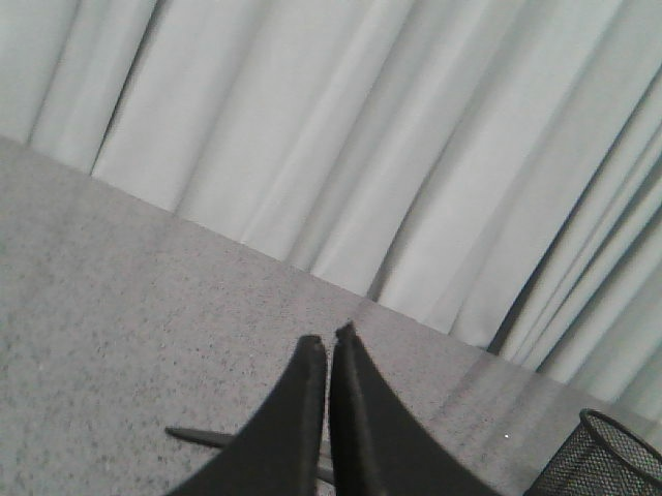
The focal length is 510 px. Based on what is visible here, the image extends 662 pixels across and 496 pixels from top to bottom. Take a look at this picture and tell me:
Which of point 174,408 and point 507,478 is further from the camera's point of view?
point 507,478

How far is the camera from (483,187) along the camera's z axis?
0.709m

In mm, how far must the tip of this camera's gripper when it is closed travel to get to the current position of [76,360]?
278

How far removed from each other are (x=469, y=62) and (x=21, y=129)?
537mm

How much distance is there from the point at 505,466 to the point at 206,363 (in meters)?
0.313

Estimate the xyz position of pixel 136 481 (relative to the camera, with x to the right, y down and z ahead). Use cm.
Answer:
(-10.6, 13.7, 27.8)

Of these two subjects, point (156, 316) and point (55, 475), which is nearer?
point (55, 475)

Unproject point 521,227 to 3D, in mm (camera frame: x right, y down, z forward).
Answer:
(293, 1, 788)

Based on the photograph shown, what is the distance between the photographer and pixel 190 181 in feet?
2.163

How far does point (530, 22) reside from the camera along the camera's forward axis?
0.659m

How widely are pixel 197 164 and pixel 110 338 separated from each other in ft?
1.071

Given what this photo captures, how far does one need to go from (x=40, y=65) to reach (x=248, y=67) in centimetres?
22.7

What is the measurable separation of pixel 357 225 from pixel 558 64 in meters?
0.333

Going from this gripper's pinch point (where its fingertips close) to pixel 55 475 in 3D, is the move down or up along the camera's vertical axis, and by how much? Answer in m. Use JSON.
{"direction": "down", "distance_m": 0.091}

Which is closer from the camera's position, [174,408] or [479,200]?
[174,408]

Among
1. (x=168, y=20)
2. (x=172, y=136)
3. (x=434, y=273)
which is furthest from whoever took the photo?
(x=434, y=273)

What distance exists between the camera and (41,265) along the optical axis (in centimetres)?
40.8

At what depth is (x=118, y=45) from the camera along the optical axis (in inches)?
22.31

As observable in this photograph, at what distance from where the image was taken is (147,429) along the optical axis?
312mm

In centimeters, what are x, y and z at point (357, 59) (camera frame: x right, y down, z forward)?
(3.0, -19.9, 60.6)

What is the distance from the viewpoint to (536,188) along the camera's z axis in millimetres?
768

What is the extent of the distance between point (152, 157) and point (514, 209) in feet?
1.714

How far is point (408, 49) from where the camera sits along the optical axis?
25.66 inches

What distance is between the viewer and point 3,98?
0.567m

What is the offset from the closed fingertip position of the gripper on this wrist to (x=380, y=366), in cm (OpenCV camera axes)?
(5.4, 12.0, 44.7)

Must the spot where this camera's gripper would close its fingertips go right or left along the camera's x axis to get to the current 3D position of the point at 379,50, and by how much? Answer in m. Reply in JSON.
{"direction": "right", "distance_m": 0.057}

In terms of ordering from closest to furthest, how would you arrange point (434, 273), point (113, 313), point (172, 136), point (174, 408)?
point (174, 408)
point (113, 313)
point (172, 136)
point (434, 273)
